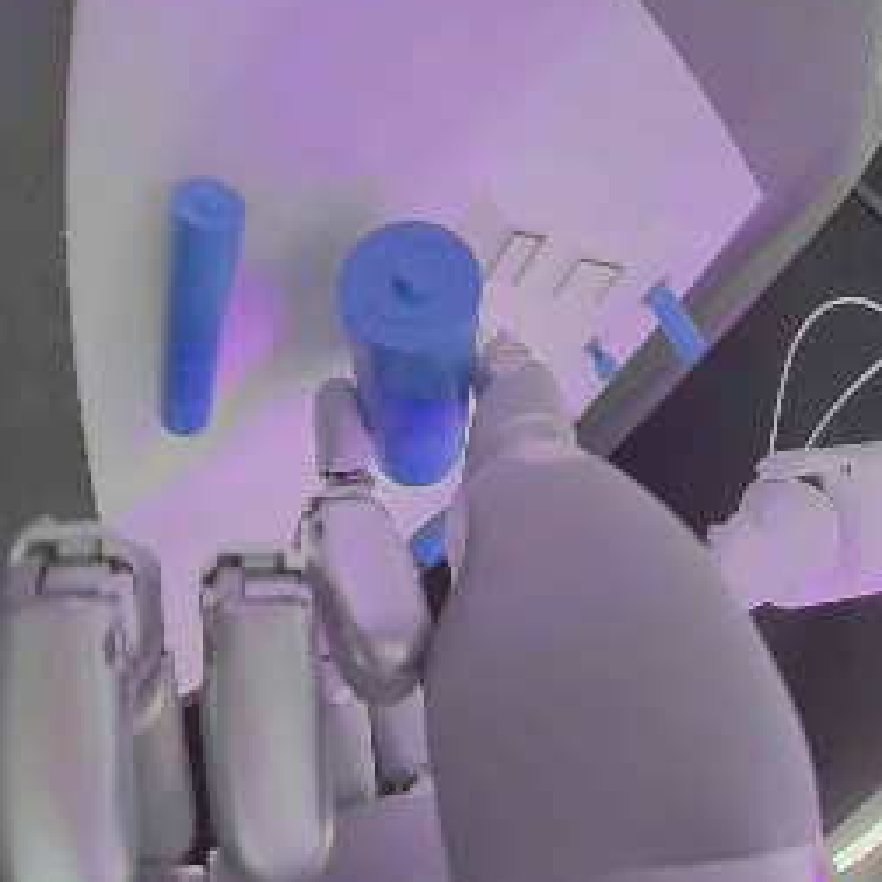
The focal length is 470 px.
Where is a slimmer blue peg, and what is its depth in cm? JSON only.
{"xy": [201, 299], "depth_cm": 7.8}
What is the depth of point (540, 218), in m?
0.154
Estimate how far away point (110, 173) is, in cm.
6.2
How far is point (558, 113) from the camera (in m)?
0.119
